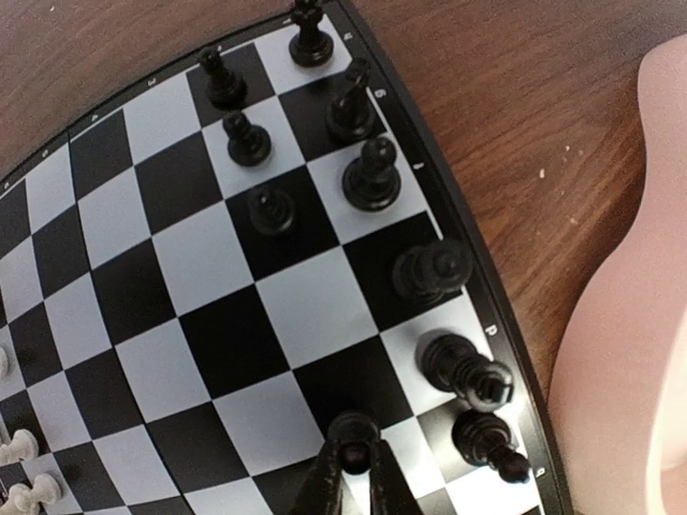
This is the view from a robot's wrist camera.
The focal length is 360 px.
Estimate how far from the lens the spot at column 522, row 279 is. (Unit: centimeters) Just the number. 13.6
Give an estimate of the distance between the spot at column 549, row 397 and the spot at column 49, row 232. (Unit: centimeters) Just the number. 22.7
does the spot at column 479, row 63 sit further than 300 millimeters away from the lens No.
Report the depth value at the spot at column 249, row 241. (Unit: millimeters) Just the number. 119
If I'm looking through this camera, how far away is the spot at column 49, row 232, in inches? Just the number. 4.7
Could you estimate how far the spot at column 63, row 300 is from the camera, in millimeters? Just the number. 116
